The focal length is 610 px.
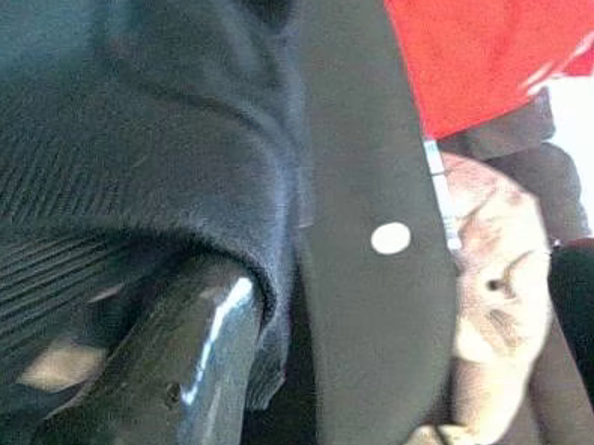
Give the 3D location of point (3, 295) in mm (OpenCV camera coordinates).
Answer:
(-37, 9, 78)

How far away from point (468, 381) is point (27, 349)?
923 millimetres

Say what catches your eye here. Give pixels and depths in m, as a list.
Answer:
- garment (26, 110): 0.083 m

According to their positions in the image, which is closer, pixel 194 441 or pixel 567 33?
pixel 194 441

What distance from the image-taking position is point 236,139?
105 millimetres

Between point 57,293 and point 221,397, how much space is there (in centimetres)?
2.8

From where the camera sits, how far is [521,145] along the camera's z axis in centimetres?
103.7

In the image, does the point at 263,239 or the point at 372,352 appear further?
the point at 372,352

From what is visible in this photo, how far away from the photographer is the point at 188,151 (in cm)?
9.6

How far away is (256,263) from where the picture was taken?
0.09m

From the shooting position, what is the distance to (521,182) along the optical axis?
1029 millimetres

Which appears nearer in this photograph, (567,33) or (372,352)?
(372,352)

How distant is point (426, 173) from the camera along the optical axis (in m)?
0.43

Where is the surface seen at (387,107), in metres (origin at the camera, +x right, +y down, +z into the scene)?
(0.062, -0.080, 0.418)

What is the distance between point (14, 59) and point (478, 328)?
0.89 metres

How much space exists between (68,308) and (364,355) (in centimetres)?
35.3

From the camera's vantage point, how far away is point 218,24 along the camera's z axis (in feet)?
0.41

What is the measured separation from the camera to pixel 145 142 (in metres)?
0.09
